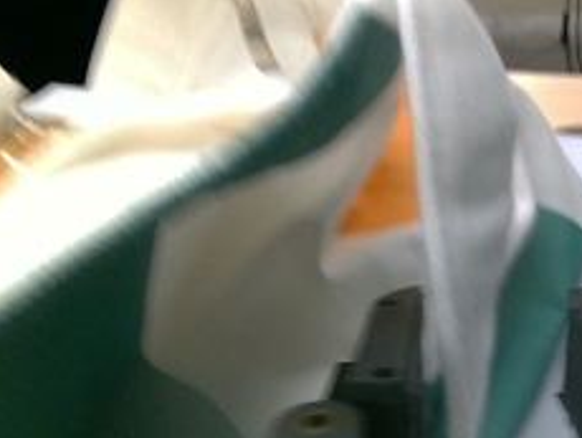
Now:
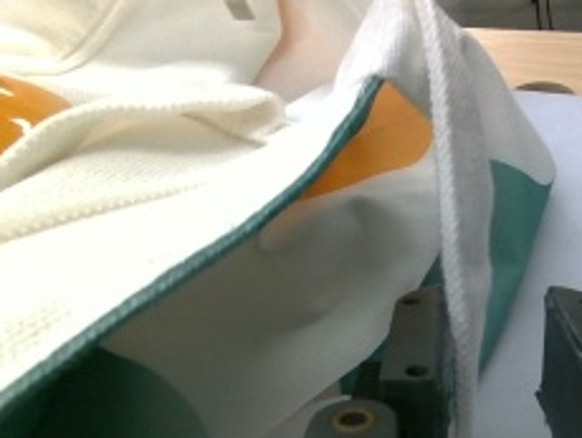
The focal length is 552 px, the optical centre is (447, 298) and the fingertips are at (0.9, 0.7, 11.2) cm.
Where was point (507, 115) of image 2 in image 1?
[556, 163]
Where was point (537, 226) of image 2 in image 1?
[581, 270]
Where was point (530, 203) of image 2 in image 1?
[574, 248]
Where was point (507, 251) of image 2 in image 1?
[553, 296]
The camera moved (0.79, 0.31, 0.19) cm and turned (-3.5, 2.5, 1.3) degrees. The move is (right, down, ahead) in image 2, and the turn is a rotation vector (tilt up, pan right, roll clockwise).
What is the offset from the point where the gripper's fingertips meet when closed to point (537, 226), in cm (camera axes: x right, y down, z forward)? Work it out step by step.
In image 1: (581, 270)
Lens distortion: small
Corrected for the turn = (581, 270) rotated by (3.5, -2.5, -1.3) degrees = (555, 234)
Parallax in x = 555 - 537 = 18 px
Pixels from centre = 555 - 447 = 108 px
Depth = (focal length * move right - pixels from centre * move ahead) / parallax = (552 * 0.79 - 108 * 0.19) / 18 = (436.08 - 20.52) / 18 = 415.56 / 18 = 23.1 cm
Right of the camera = (x - centre x) * depth / focal length = (537 - 447) * 23.1 / 552 = 3.8 cm
Down from the camera = (y - centre y) * depth / focal length = (226 - 298) * 23.1 / 552 = -3.0 cm
Offset = (right, down, depth) - fingertips = (3.8, -3.0, 23.1) - (0.9, 0.7, 11.2) = (2.9, -3.7, 11.9) cm
Is that point where the fingertips would close? no
